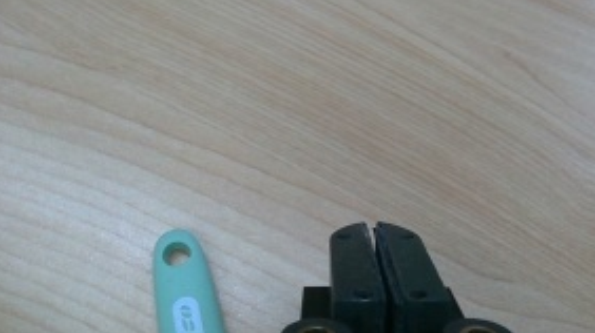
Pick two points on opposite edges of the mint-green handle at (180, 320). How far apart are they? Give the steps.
Physical span ≈ 1.7 cm
Endpoints: (158, 324), (220, 313)
Apparent span = √((220 − 158)² + (324 − 313)²) = 63 px
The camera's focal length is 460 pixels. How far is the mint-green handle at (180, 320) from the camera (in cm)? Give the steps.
Distance from the camera = focal length × physical span / apparent span = 460 × 1.7 / 63 = 12.4 cm
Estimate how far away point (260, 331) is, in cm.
13.3
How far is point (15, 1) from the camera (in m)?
0.17
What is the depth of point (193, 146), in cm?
15.4
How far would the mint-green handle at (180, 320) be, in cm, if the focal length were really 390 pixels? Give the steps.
Distance from the camera = focal length × physical span / apparent span = 390 × 1.7 / 63 = 10.5 cm
